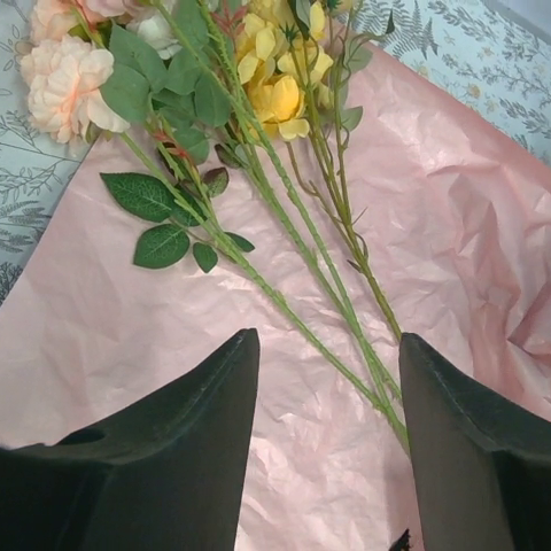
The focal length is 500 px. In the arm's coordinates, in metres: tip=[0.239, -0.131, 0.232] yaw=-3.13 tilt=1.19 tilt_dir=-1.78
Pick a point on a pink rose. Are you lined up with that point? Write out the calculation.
Pink rose: pixel (67, 68)
Spot straight below the gripper: (181, 383)
Offset right in the picture ≈ -0.095 m
Offset up in the picture ≈ 0.179 m
Picture right, in the arm's axes = (cos(yaw), sin(yaw)) = (cos(-3.13), sin(-3.13)) = (-1.000, -0.012)
Picture up, in the arm's axes = (-sin(yaw), cos(yaw)) = (0.012, -1.000)
Move = offset right · picture right + offset up · picture up = -0.095 · (-1.000, -0.012) + 0.179 · (0.012, -1.000) = (0.097, -0.178) m
Goal = tip + move = (0.239, -0.131) + (0.097, -0.178) = (0.336, -0.309) m
Distance to move = √(0.097² + (-0.178)²) = 0.203 m
Lined up (within 0.02 m)? 0.203 ≥ 0.02, so no
